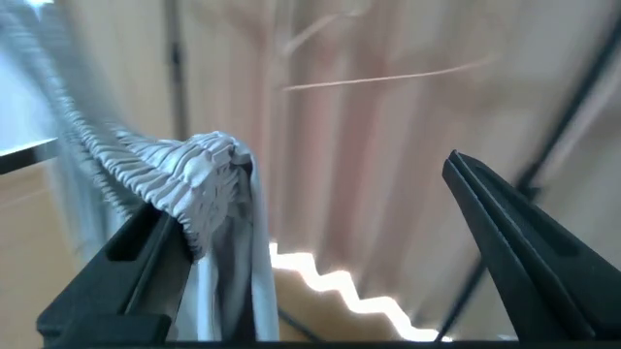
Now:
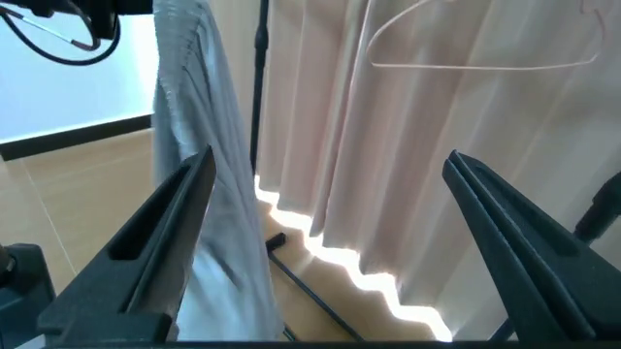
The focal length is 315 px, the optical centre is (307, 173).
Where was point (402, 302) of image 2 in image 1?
[361, 297]
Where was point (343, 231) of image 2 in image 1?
[294, 236]
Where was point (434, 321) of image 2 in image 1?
[391, 309]
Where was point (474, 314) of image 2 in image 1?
[426, 296]
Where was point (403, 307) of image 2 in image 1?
[362, 301]
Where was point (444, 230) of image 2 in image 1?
[389, 223]
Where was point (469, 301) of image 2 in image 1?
[419, 286]
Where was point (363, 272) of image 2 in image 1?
[320, 273]
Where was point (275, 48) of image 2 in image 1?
[196, 60]
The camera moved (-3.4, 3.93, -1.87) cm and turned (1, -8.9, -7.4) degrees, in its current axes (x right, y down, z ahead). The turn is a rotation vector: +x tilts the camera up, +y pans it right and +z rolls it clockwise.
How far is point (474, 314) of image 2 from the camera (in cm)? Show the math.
Same point in image 1: (426, 296)
Lens distortion: small
Without the rotation = (426, 296) rotated by (-1, 8.9, 7.4) degrees = (468, 330)
Shift in y = 330 - 314 = 16 px
Pixels from centre = 330 - 173 = 157 px
Depth = (focal length * move down - pixels from centre * move ahead) / shift = (315 * 3.93 - 157 * (-1.87)) / 16 = (1237.95 - (-293.59)) / 16 = 1531.54 / 16 = 95.7 cm
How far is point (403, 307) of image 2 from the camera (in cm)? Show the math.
Same point in image 1: (362, 301)
Lens distortion: small
Without the rotation = (362, 301) rotated by (-1, 8.9, 7.4) degrees = (396, 322)
Shift in y = 322 - 307 = 15 px
Pixels from centre = 322 - 173 = 149 px
Depth = (focal length * move down - pixels from centre * move ahead) / shift = (315 * 3.93 - 149 * (-1.87)) / 15 = (1237.95 - (-278.63)) / 15 = 1516.58 / 15 = 101.1 cm
